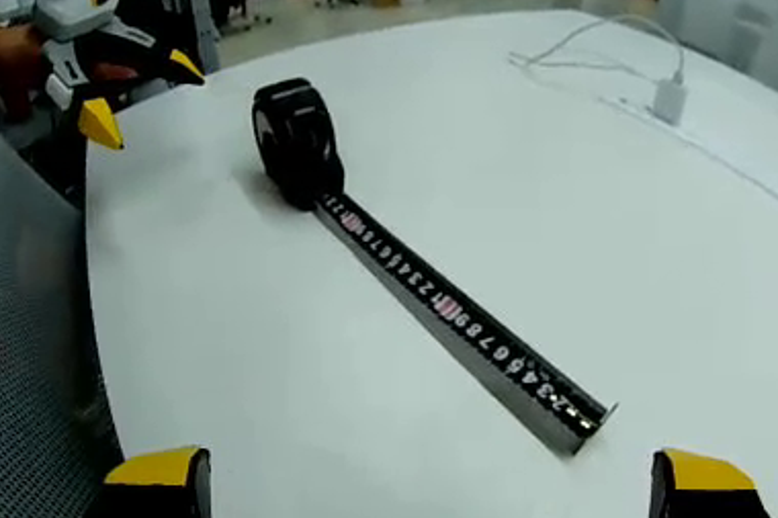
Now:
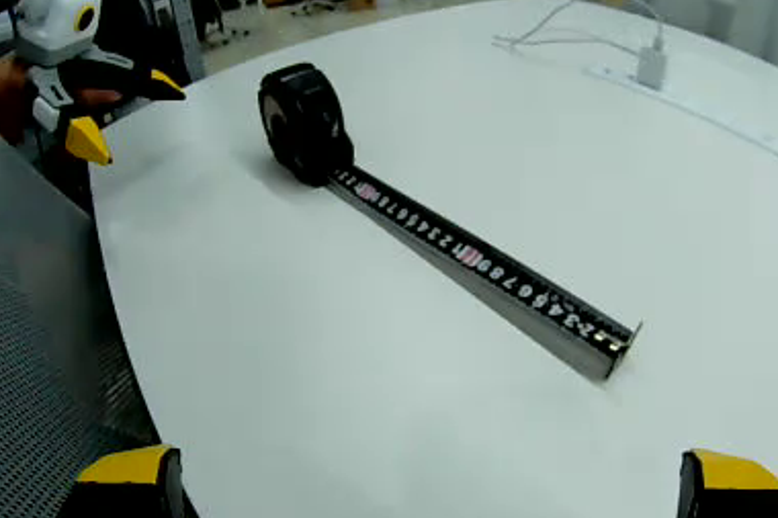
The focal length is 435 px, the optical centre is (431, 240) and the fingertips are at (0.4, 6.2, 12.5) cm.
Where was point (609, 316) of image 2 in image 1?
[584, 390]
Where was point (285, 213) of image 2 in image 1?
[270, 236]
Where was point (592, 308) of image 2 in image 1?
[569, 380]
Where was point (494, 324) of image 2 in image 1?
[466, 383]
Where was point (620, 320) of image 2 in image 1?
[595, 397]
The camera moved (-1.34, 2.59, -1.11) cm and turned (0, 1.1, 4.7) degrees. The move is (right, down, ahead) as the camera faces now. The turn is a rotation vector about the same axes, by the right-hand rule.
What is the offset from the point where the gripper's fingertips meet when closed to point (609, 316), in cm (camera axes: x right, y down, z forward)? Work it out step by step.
In image 1: (584, 390)
Lens distortion: too large to triangulate
Estimated depth ≈ 19.8 cm
Right of the camera ≈ 8.7 cm
Down from the camera ≈ 3.7 cm
From the fingertips = (right, down, depth) - fingertips = (8.7, 3.7, 19.8) - (0.4, 6.2, 12.5) = (8.3, -2.5, 7.3) cm
If I closed now, would that point be between the fingertips? no
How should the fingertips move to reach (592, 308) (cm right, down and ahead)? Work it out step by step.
In image 1: (569, 380)
Lens distortion: too large to triangulate
Estimated depth ≈ 20.4 cm
Right of the camera ≈ 8.0 cm
Down from the camera ≈ 3.4 cm
From the fingertips = (right, down, depth) - fingertips = (8.0, 3.4, 20.4) - (0.4, 6.2, 12.5) = (7.6, -2.8, 7.9) cm
If I closed now, would that point be between the fingertips? no
